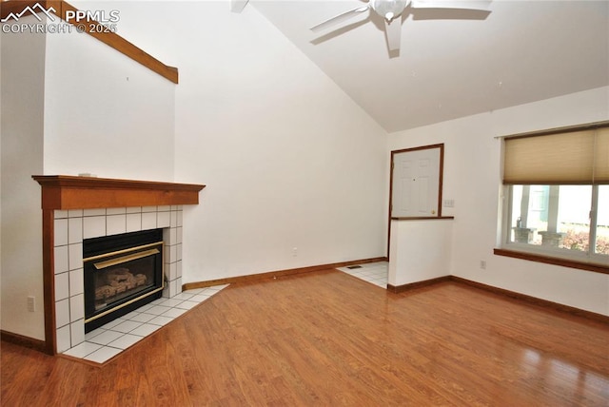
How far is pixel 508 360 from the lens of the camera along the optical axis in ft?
6.97

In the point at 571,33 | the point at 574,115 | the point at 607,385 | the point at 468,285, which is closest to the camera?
the point at 607,385

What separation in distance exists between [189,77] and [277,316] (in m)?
2.86

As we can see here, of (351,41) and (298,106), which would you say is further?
(298,106)

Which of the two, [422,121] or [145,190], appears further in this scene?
[422,121]

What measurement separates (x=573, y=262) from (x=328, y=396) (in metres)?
3.06

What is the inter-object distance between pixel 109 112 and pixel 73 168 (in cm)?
59

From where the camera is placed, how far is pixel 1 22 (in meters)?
2.12

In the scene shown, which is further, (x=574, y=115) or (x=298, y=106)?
(x=298, y=106)

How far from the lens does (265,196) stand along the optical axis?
3.94m

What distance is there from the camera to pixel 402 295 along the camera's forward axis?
11.4 ft

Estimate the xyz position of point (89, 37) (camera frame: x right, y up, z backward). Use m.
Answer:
(-1.73, 1.34, -2.26)

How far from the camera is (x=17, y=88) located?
2039 millimetres

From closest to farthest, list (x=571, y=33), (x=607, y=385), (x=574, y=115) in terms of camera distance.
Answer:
1. (x=607, y=385)
2. (x=571, y=33)
3. (x=574, y=115)

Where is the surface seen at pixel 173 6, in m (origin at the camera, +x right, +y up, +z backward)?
(-1.45, 2.19, -3.11)

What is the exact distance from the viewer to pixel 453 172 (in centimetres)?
417

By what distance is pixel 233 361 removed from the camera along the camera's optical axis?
2.04 metres

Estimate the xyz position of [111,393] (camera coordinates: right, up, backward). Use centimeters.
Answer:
(-116, -114, -169)

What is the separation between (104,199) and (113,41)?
4.59 feet

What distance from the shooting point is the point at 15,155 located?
206 centimetres

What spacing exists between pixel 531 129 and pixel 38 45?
4.77m

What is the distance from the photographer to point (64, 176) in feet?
6.19

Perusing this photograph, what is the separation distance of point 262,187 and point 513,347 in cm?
315
